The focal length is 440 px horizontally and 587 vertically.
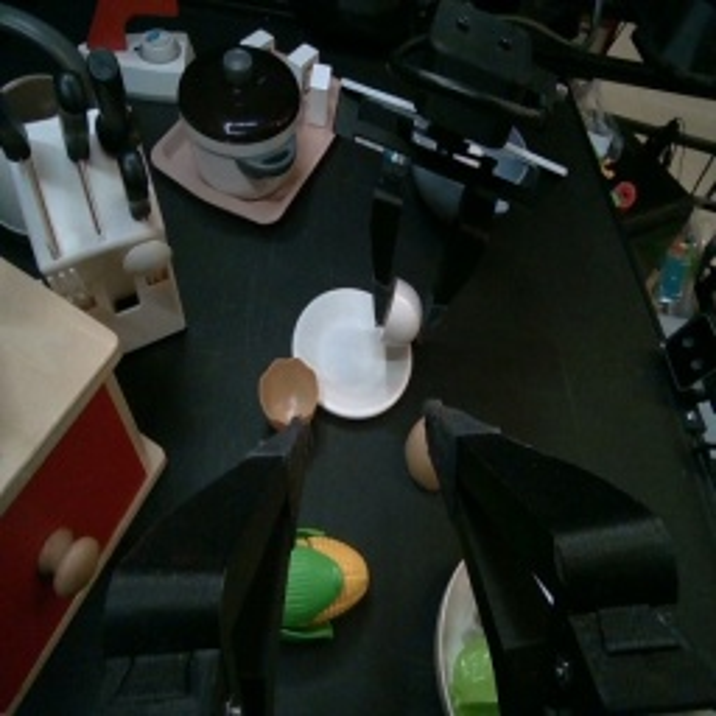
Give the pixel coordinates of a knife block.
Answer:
(85, 169)

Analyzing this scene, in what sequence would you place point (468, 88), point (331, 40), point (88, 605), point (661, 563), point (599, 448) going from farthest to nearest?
point (331, 40), point (599, 448), point (88, 605), point (468, 88), point (661, 563)

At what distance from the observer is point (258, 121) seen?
0.41 meters

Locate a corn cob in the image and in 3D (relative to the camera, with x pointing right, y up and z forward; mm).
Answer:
(325, 583), at (-21, -105, 276)

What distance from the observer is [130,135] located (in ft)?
0.92

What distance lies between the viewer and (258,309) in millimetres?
411

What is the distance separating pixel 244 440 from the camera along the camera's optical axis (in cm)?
35.2

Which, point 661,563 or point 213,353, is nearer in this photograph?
point 661,563

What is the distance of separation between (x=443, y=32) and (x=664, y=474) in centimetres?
35.0

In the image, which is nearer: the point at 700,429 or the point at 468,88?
the point at 468,88

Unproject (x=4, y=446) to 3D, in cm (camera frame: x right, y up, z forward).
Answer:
(-17.2, -3.1, 21.0)

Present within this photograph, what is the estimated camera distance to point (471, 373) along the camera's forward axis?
0.41 metres

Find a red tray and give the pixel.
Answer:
(267,205)

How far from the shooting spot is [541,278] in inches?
18.69

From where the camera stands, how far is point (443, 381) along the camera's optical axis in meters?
0.40

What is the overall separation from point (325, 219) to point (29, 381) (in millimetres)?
306

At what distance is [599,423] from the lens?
40.1cm

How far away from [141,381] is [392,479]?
218mm

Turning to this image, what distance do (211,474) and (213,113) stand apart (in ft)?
0.83

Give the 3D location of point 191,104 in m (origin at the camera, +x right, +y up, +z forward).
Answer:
(-0.159, 0.183, 0.413)
